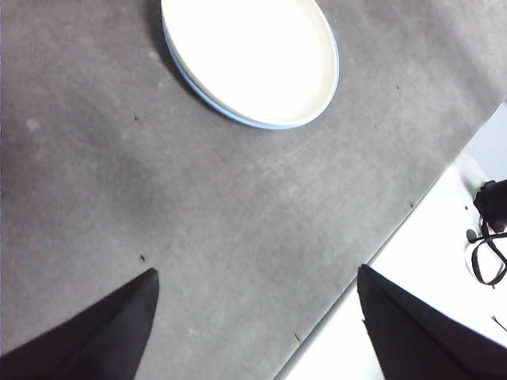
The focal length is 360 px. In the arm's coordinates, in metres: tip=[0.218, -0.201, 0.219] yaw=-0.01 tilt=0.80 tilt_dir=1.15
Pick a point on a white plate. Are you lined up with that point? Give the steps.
White plate: at (249, 56)
Going straight down, the gripper lands at: (169, 305)
Gap right in the picture ≈ 0.061 m
Gap up in the picture ≈ 0.258 m
Picture right, in the arm's axes = (cos(yaw), sin(yaw)) = (cos(-0.01), sin(-0.01)) = (1.000, -0.010)
Picture up, in the arm's axes = (-sin(yaw), cos(yaw)) = (0.010, 1.000)
Move = gap right × picture right + gap up × picture up = 0.061 × (1.000, -0.010) + 0.258 × (0.010, 1.000) = (0.064, 0.257) m
Goal = tip + move = (0.218, -0.201) + (0.064, 0.257) = (0.282, 0.056) m
Distance to move = √(0.064² + 0.257²) = 0.265 m
Lined up (within 0.02 m)? 0.265 ≥ 0.02, so no
